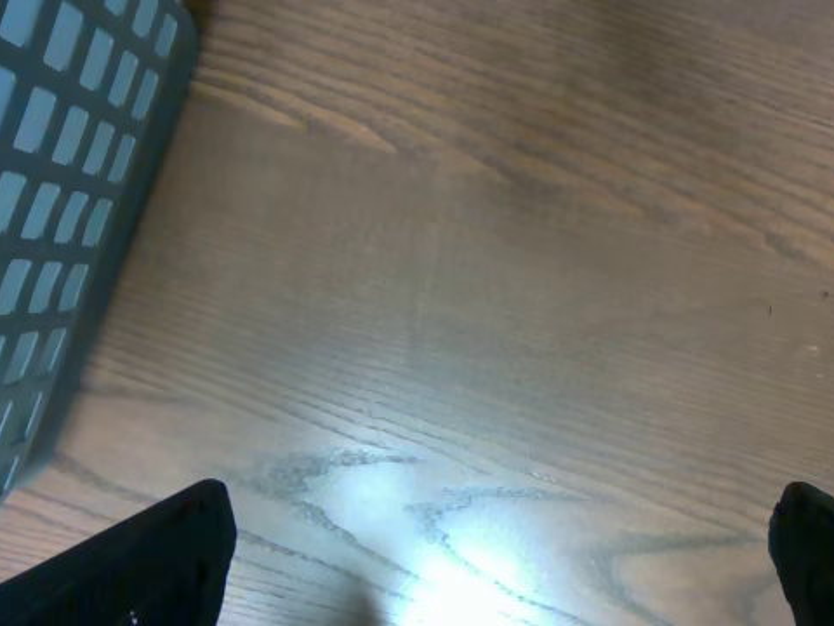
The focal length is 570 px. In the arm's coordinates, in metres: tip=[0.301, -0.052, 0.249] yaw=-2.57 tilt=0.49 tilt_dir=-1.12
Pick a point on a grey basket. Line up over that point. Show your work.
Grey basket: pixel (19, 226)
Going straight down, the gripper lands at: (475, 378)
Gap right in the picture ≈ -0.200 m
Gap up in the picture ≈ 0.074 m
Picture right, in the arm's axes = (cos(yaw), sin(yaw)) = (cos(-2.57), sin(-2.57)) = (-0.841, -0.541)
Picture up, in the arm's axes = (-sin(yaw), cos(yaw)) = (0.541, -0.841)
Move = gap right × picture right + gap up × picture up = -0.200 × (-0.841, -0.541) + 0.074 × (0.541, -0.841) = (0.208, 0.046) m
Goal = tip + move = (0.301, -0.052) + (0.208, 0.046) = (0.509, -0.006) m
Length of the move = √(0.208² + 0.046²) = 0.213 m
Lined up already (within 0.02 m)? 0.213 ≥ 0.02, so no
